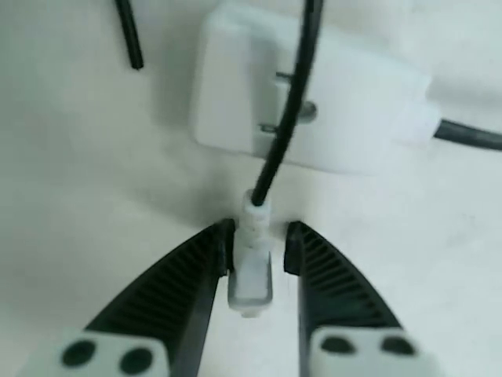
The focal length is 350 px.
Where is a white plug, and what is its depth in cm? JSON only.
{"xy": [249, 280], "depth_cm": 11.2}
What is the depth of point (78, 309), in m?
0.144
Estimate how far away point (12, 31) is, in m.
0.088
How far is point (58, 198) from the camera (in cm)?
11.5
